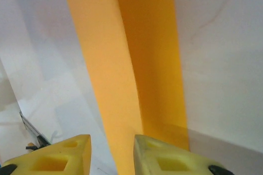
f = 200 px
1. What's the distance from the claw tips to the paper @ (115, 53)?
Around 2.9 inches
